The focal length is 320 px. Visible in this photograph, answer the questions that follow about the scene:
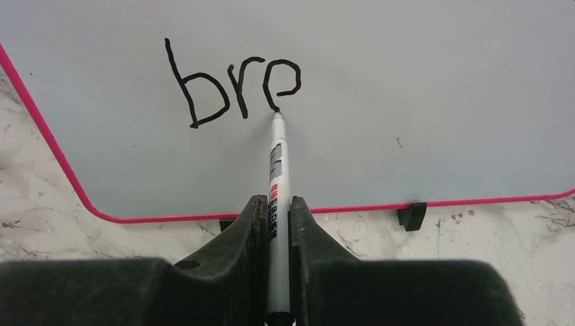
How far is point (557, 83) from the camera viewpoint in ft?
0.671

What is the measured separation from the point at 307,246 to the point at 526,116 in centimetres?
21.8

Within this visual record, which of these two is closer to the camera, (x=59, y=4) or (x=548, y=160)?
(x=59, y=4)

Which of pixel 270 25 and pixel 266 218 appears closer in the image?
pixel 266 218

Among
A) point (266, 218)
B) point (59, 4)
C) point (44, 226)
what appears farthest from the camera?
point (44, 226)

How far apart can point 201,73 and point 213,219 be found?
0.127m

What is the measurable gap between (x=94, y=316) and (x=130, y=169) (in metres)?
0.217

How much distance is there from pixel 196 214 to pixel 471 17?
231 millimetres

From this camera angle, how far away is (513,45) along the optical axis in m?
0.185

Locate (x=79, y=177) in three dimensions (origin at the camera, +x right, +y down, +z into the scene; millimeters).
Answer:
(-148, 10, 227)

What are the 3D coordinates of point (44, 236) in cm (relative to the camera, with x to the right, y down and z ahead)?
(-20.9, 6.3, 27.3)

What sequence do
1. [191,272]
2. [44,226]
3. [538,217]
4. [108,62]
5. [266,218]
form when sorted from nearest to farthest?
[191,272] < [266,218] < [108,62] < [44,226] < [538,217]

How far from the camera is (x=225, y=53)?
178 mm

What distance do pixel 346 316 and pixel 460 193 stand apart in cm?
27.3

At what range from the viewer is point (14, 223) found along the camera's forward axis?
27.4cm

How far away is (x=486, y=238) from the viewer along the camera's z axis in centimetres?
29.5

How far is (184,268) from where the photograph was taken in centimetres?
6.7

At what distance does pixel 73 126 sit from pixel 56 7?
0.073 m

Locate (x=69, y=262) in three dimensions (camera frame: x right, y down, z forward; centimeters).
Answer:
(-2.3, 1.1, 3.4)

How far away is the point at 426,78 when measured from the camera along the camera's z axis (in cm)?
19.6

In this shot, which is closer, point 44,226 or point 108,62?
point 108,62

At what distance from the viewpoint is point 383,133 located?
0.221 metres

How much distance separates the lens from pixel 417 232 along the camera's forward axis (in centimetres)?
29.2
